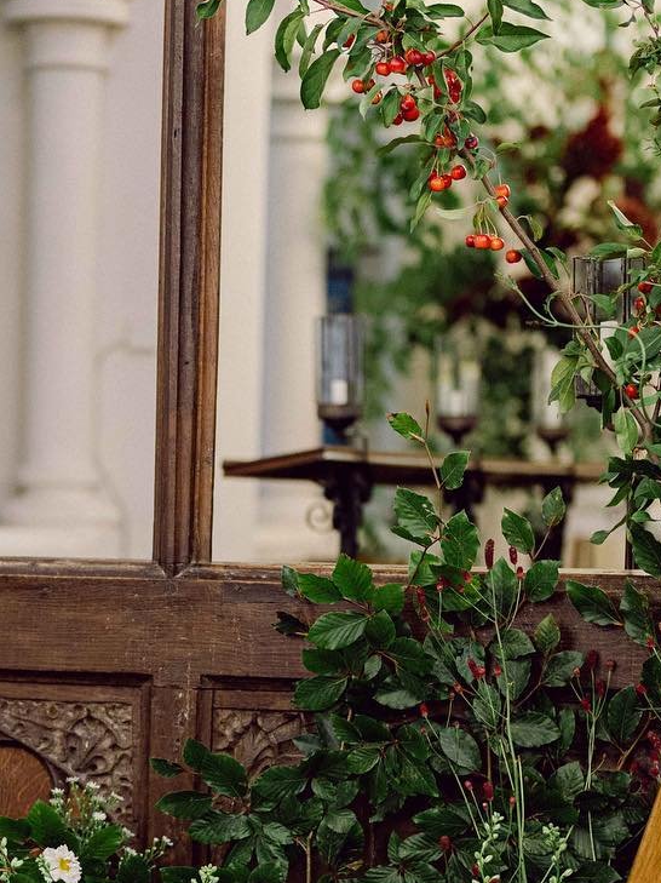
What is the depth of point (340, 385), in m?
6.273
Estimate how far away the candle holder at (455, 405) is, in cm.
704.3
